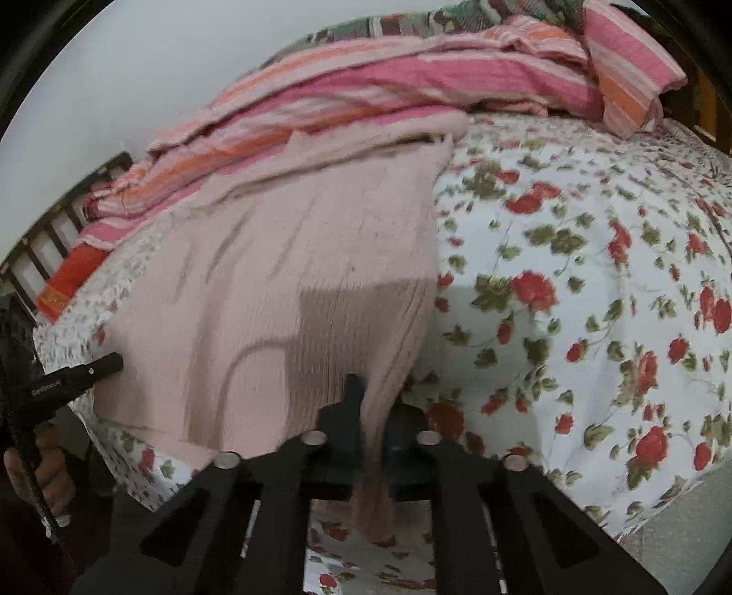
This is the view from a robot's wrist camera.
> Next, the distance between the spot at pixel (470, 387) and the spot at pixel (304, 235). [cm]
13.8
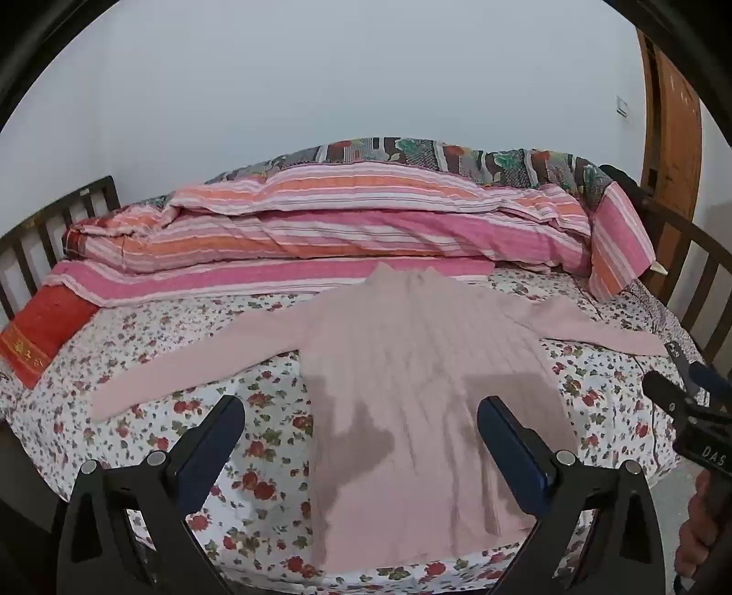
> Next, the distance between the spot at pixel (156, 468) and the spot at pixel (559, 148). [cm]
104.3
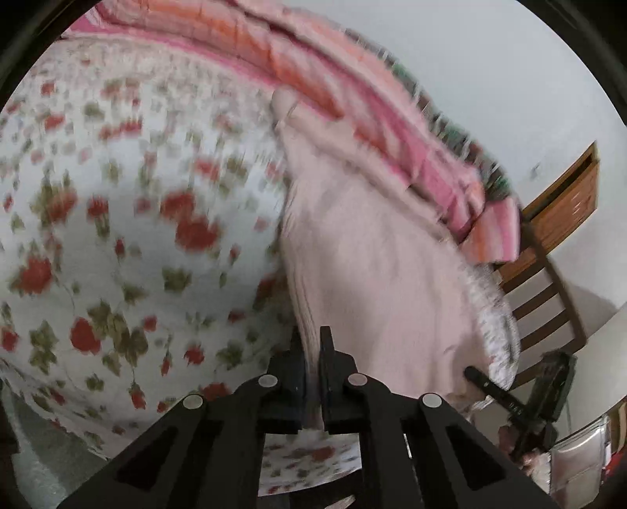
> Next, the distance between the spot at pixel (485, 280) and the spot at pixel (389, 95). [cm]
66.4
